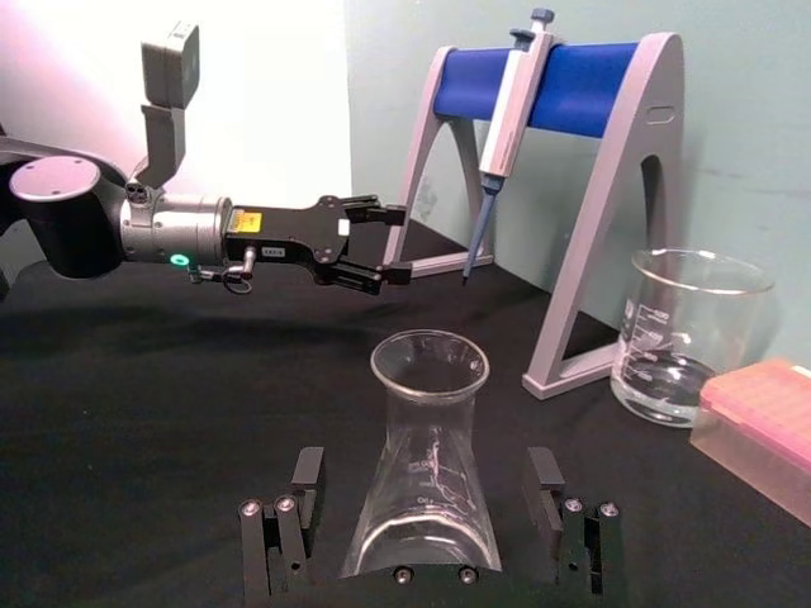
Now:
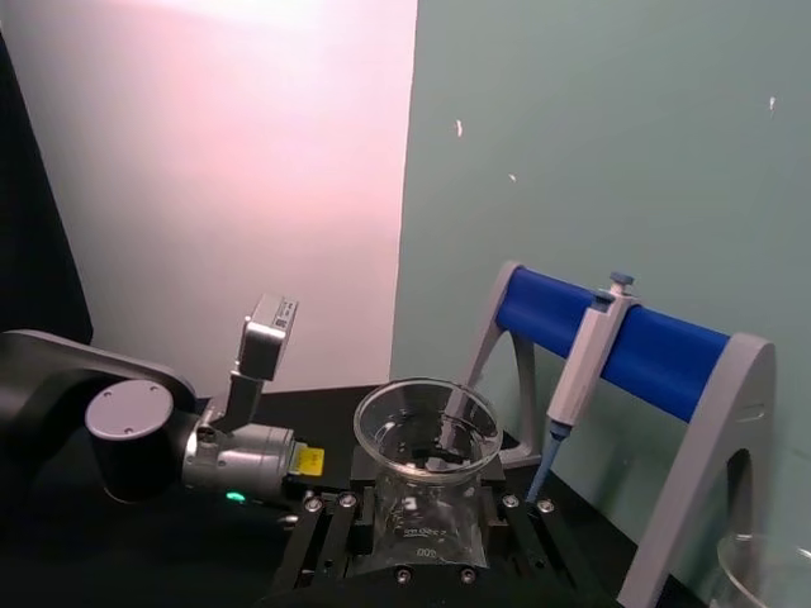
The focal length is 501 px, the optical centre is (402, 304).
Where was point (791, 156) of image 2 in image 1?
out of view
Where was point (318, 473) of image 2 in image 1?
[256, 230]
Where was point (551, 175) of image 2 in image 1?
out of view
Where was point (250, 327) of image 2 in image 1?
[146, 43]
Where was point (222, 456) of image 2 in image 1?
[157, 217]
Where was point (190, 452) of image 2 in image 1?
[126, 218]
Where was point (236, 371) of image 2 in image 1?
[145, 101]
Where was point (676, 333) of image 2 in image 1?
[593, 57]
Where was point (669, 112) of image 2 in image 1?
out of view
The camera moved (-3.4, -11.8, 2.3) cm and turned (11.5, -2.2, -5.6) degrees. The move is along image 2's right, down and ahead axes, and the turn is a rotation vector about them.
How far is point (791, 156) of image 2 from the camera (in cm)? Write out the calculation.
Match in image 1: out of view, so can't triangulate
Depth by eye ≈ 38.7 cm
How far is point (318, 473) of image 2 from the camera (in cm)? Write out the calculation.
Match in image 1: (256, 230)
Lens distortion: small
Corrected for the turn = (256, 230) rotated by (-11.5, 2.2, 5.6) degrees = (281, 319)
Shift in y = 319 − 473 = -154 px
Pixels from centre = 319 − 304 = 15 px
Depth = (focal length × move down − pixels from centre × move ahead) / shift = (501 × (-11.8) − 15 × 2.3) / (-154) = (-5911.8 − 34.5) / (-154) = -5946.3 / (-154) = 38.6 cm
